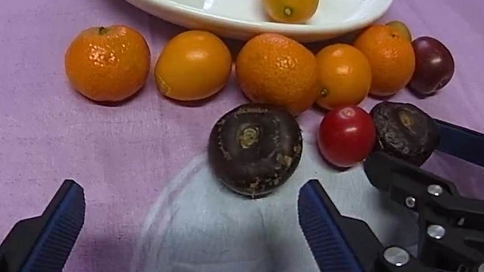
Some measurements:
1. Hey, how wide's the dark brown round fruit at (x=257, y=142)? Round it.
0.04 m
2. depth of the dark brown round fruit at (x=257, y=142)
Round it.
0.15 m
